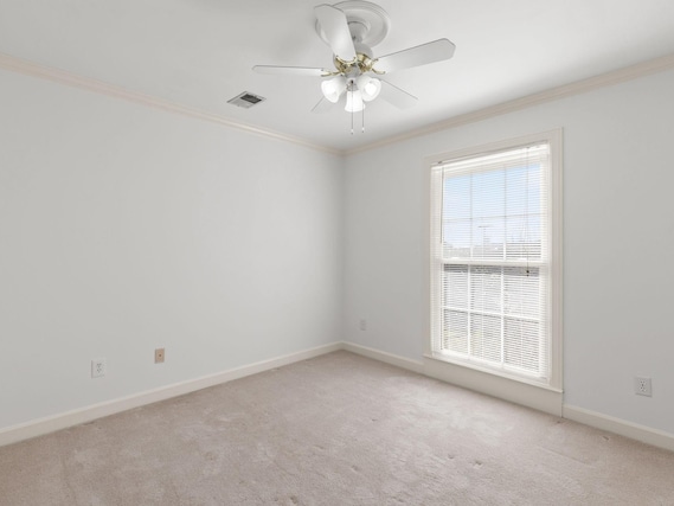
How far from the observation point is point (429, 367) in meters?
3.61

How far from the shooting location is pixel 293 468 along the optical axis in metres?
2.14

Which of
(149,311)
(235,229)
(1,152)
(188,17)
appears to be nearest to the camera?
(188,17)

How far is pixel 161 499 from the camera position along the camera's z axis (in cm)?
187

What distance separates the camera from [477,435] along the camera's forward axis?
8.23 feet

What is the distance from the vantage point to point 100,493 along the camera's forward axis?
1902 millimetres

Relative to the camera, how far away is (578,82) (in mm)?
2658

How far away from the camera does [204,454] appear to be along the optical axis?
226 cm

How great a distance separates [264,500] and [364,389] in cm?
156

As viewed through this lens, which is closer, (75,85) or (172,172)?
(75,85)

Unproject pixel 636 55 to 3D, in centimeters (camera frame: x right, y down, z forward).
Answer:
(181, -119, 230)

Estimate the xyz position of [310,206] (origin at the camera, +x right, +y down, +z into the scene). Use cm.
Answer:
(-29, -51, 418)

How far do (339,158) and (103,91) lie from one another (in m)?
2.47

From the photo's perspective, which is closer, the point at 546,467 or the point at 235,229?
the point at 546,467

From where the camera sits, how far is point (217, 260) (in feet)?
11.1

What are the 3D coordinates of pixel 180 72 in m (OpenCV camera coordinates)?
(-1.05, -1.20, 2.52)

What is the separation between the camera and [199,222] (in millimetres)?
3260

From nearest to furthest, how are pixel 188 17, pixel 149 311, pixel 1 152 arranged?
1. pixel 188 17
2. pixel 1 152
3. pixel 149 311

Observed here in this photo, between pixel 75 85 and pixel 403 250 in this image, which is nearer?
pixel 75 85

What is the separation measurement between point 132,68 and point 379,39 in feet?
5.28

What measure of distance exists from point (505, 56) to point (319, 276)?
2.74 metres

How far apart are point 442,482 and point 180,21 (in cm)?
278

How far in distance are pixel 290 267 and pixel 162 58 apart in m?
2.22
